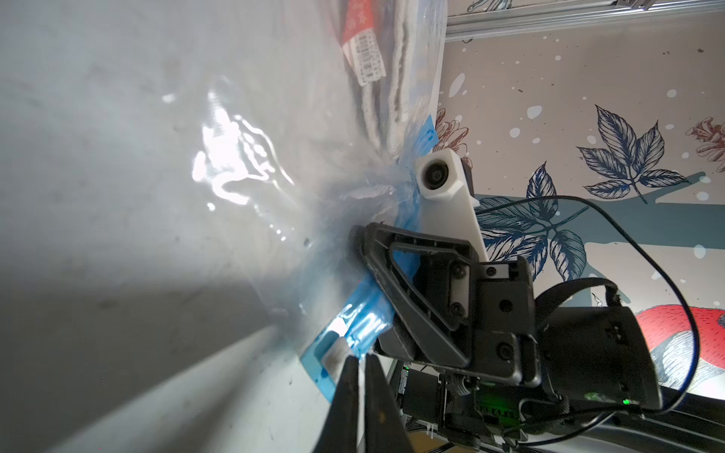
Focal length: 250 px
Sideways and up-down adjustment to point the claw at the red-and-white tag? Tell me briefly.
Adjust 0 in to the left and 4 in up.
